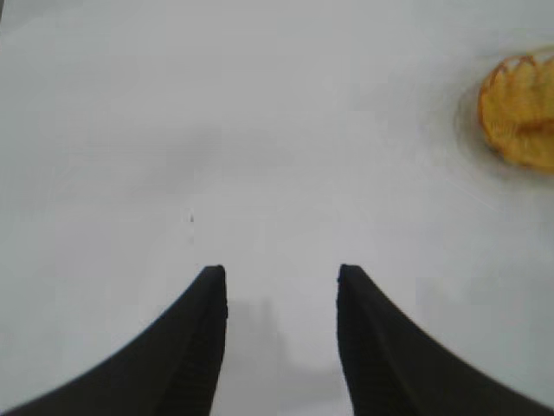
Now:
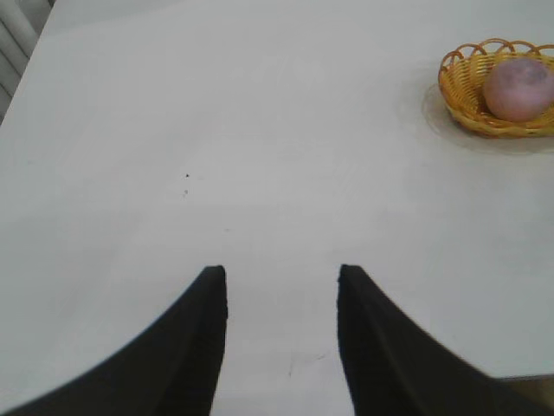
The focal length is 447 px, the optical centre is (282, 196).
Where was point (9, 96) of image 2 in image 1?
out of view
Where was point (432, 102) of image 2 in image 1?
[466, 117]
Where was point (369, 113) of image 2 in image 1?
[393, 134]
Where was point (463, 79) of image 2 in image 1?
[505, 96]
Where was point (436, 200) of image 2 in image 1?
[463, 253]
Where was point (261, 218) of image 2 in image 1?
[277, 280]
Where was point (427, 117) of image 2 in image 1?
[458, 139]
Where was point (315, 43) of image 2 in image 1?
[331, 29]
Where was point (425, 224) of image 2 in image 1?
[449, 285]
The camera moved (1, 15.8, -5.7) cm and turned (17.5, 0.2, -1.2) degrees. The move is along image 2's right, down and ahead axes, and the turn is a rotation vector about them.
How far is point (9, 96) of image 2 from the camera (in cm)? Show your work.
Match in image 1: out of view, so can't triangulate
Estimated depth ≈ 55.3 cm
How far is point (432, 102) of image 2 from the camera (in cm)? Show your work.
Match in image 1: (466, 117)
Lens distortion: small
Without the rotation = (466, 117) rotated by (-17.5, -0.2, 1.2) degrees = (463, 259)
Disparity in y = 259 − 102 = 157 px
Pixels from centre = 259 − 196 = 63 px
Depth = (focal length × move down − pixels from centre × move ahead) ÷ disparity = (447 × 15.8 − 63 × (-5.7)) ÷ 157 = (7062.6 − (-359.1)) ÷ 157 = 7421.7 ÷ 157 = 47.3 cm
